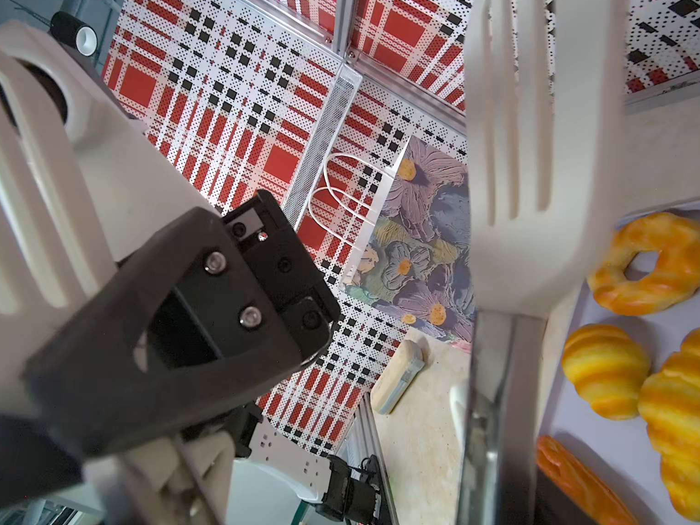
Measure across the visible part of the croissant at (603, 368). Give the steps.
True size ≈ 8.0 cm
Edge pixels: (593, 410), (615, 326)
Size in pixels = sqrt((615 - 593)^2 + (410 - 326)^2) = 87 px
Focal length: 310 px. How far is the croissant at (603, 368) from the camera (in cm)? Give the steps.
Depth = focal length * true size / size in pixels = 310 * 8.0 / 87 = 28.5 cm
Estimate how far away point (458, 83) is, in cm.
66.2
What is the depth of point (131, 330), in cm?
6.4
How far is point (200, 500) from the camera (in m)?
0.07
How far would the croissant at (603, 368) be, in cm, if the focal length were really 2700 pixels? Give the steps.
Depth = focal length * true size / size in pixels = 2700 * 8.0 / 87 = 248.3 cm
